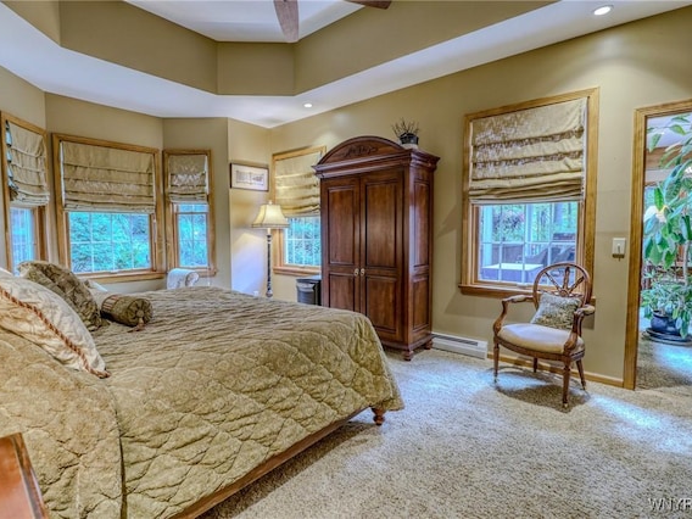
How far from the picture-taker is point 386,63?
3.52 meters

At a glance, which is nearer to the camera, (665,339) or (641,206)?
(641,206)

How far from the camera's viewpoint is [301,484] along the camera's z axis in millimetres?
1871

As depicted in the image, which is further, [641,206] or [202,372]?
[641,206]

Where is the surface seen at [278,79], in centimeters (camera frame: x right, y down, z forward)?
(-75, -199, 416)

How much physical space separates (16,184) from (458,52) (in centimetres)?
423

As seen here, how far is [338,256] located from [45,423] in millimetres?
3115

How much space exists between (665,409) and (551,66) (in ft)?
9.06

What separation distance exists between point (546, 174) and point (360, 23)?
2.24 metres

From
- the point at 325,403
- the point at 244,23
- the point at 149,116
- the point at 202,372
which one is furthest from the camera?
the point at 149,116

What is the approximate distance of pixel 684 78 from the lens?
2768 millimetres

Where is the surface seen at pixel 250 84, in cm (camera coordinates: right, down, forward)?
(-106, -193, 413)

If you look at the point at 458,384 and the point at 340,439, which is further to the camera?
the point at 458,384

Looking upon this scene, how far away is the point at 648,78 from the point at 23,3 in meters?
4.54

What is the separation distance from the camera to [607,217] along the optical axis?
3077 millimetres

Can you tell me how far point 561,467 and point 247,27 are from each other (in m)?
4.43

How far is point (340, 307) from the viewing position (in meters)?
4.08

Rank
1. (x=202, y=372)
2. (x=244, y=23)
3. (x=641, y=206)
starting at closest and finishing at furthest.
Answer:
(x=202, y=372) → (x=641, y=206) → (x=244, y=23)

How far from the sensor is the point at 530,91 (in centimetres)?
337

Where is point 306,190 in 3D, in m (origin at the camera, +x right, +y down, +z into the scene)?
(-0.53, -0.90, 4.95)

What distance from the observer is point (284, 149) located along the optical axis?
17.2 ft

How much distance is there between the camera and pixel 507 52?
3382mm

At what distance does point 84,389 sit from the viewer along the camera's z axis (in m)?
1.20
